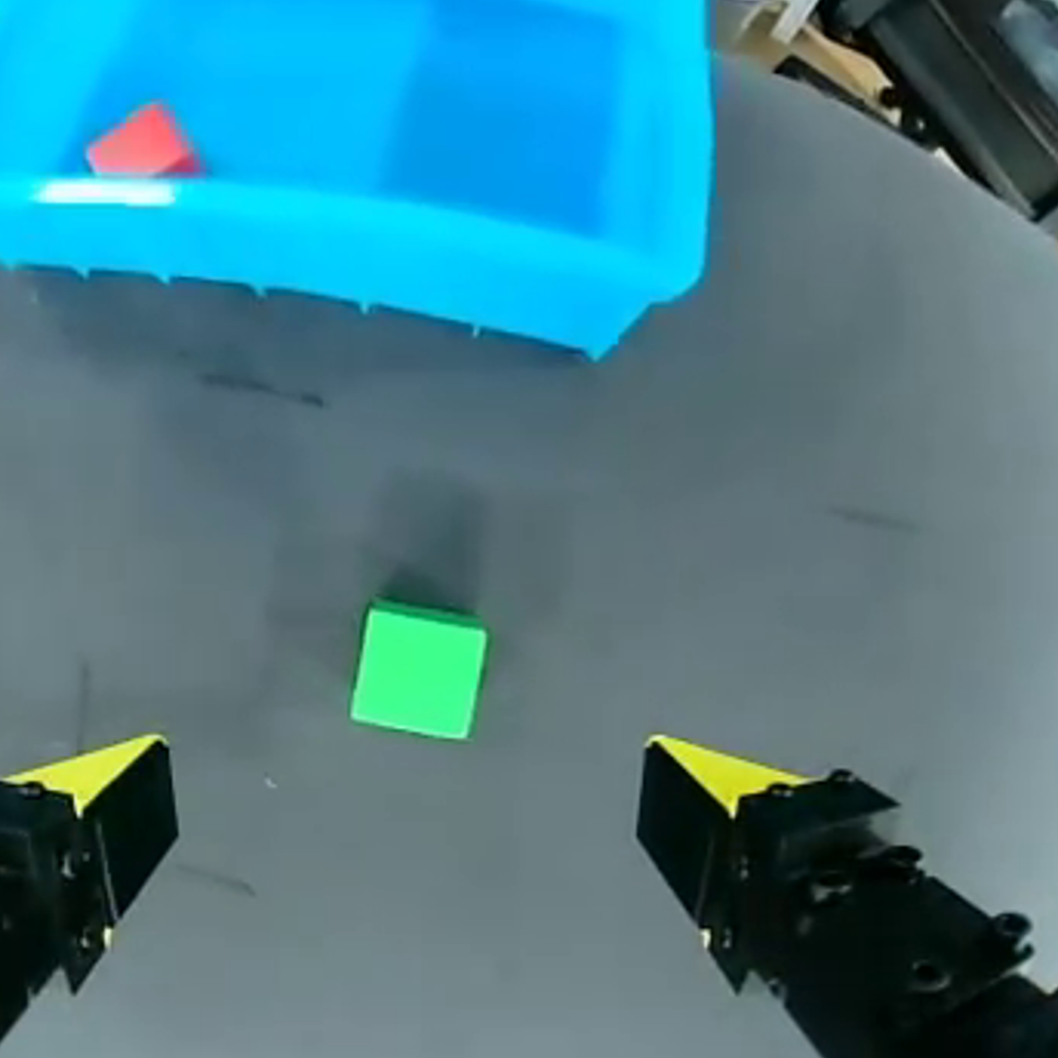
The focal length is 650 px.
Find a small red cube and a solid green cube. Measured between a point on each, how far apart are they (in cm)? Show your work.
Small red cube: pixel (146, 149), depth ≈ 16.2 cm
Solid green cube: pixel (419, 672), depth ≈ 15.9 cm
Difference across the image ≈ 17.4 cm
Depth difference = 16.2 - 15.9 = 0.3 cm
Total distance = √(difference across the image² + depth difference²) = √(17.4² + 0.3²) = 17.4 cm
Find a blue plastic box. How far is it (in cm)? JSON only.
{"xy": [425, 56], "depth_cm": 19.3}
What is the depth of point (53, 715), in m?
0.185
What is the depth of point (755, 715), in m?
0.187
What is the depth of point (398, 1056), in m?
0.180
